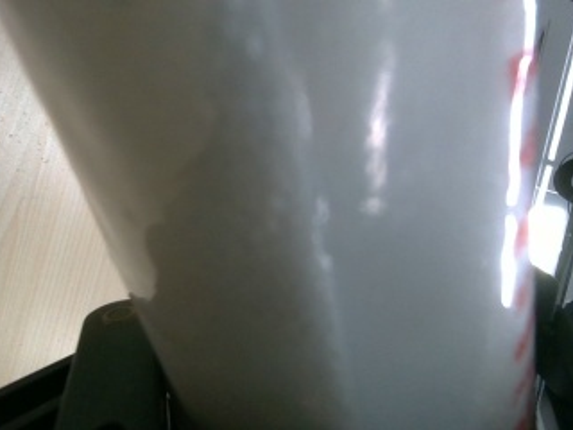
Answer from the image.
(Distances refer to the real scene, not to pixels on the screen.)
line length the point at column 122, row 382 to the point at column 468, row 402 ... 6 cm
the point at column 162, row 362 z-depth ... 7 cm
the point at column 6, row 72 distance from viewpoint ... 19 cm
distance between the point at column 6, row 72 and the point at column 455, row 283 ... 23 cm
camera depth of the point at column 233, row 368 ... 6 cm
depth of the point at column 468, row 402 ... 6 cm
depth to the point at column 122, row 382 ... 6 cm
